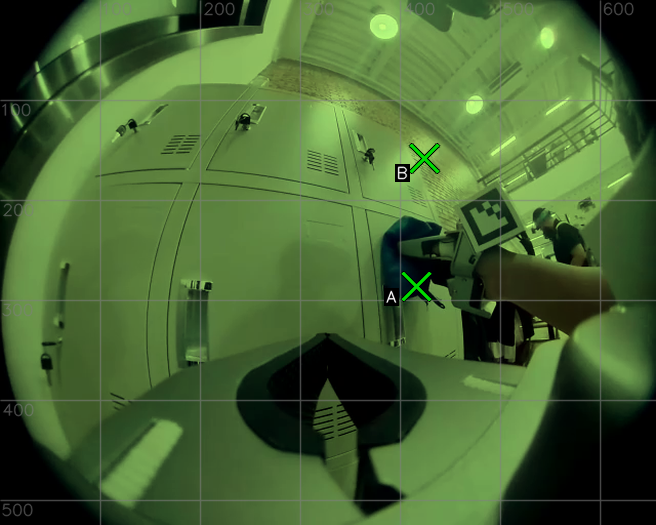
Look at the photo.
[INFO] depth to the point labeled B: 2009 millimetres
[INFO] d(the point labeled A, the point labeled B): 2854 millimetres
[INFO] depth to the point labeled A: 232 millimetres
